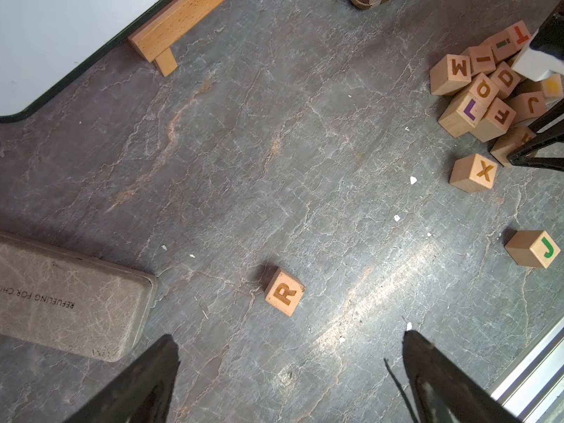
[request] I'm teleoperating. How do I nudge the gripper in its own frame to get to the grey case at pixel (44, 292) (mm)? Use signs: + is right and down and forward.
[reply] -209, 62, 88
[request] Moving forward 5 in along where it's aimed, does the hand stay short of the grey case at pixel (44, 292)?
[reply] No
